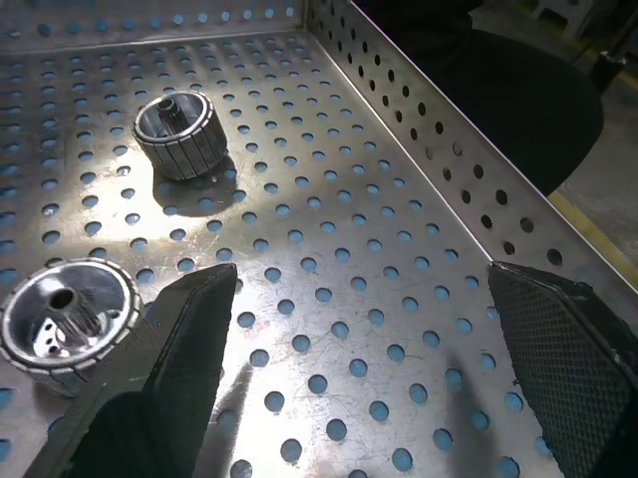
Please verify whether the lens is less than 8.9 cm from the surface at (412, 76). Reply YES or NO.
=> NO.
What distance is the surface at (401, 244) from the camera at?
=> Maybe 18.3 cm.
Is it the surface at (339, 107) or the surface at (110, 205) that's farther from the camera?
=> My answer is the surface at (339, 107).
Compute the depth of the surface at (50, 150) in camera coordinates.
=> The depth is 20.1 cm.
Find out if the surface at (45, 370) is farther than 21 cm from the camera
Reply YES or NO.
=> NO.
